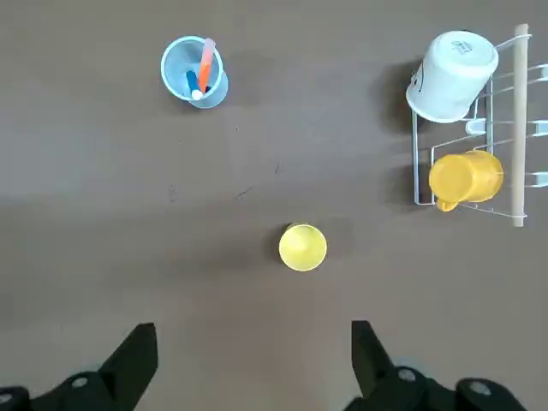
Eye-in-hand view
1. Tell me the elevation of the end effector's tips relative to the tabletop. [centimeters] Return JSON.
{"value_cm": 45.2}
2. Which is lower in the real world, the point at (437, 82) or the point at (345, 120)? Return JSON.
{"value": "point at (345, 120)"}
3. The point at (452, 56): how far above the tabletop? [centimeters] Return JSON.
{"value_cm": 14.7}
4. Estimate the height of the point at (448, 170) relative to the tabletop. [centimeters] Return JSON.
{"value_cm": 13.9}
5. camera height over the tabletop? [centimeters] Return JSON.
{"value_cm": 59.6}
